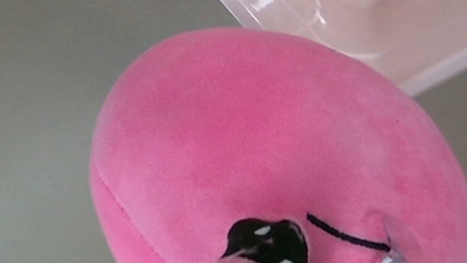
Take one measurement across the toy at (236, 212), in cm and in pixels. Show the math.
True size ≈ 12.9 cm
Opposite edges: (114, 255), (444, 142)
Size in pixels = sqrt((444 - 114)^2 + (255 - 142)^2) = 349 px
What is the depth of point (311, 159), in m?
0.154
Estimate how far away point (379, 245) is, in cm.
14.3
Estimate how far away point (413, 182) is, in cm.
15.7
